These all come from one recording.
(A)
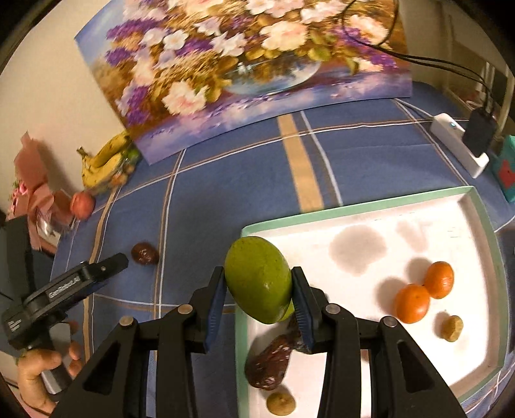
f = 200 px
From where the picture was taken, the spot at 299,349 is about 13.2 cm away.
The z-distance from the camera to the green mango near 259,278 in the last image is 9.5 cm.
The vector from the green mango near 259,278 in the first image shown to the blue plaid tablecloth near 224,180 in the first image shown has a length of 20.1 cm.
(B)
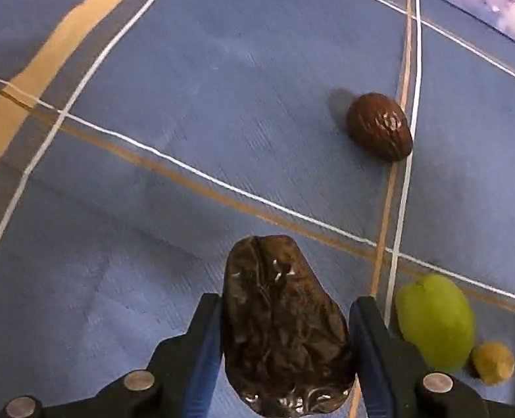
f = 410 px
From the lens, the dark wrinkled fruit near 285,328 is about 10.3 cm away.
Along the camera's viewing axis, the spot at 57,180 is 18.5 cm out.
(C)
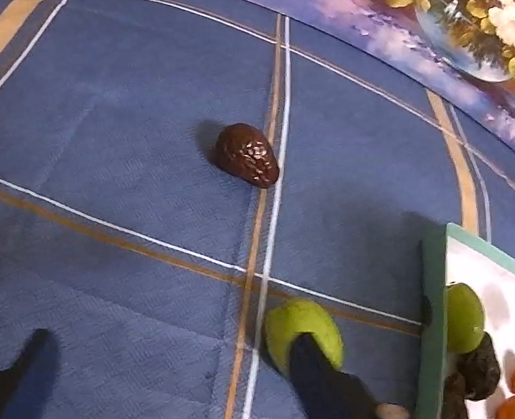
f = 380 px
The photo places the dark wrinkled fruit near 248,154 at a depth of 22.2 cm.
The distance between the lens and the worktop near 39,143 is 19.5 cm.
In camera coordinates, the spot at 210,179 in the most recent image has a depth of 23.1 cm.
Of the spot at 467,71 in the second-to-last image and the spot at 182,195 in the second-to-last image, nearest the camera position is the spot at 182,195 in the second-to-last image.
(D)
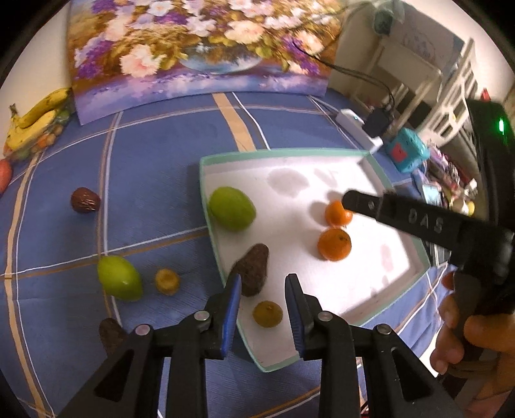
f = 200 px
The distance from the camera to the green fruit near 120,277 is 13.5 cm.
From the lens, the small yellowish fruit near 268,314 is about 16.0 cm away.
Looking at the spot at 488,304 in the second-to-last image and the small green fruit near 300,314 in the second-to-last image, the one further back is the spot at 488,304 in the second-to-last image.
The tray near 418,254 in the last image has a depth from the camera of 23.8 cm.
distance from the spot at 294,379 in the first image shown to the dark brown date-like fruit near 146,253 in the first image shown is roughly 23.2 cm
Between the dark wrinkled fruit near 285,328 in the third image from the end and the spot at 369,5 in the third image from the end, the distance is 29.1 cm.
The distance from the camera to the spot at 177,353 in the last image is 5.2 cm.
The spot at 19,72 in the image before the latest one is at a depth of 21.2 cm.
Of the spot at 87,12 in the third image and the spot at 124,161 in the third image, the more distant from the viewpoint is the spot at 87,12 in the third image.
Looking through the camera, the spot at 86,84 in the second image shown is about 21.0 cm away.
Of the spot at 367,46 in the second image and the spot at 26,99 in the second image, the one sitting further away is the spot at 367,46 in the second image.
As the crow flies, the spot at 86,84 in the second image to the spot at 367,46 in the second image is 19.6 cm.
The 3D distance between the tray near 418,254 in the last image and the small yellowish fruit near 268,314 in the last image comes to 26.1 cm.
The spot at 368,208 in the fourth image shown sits 13.0 cm from the camera.
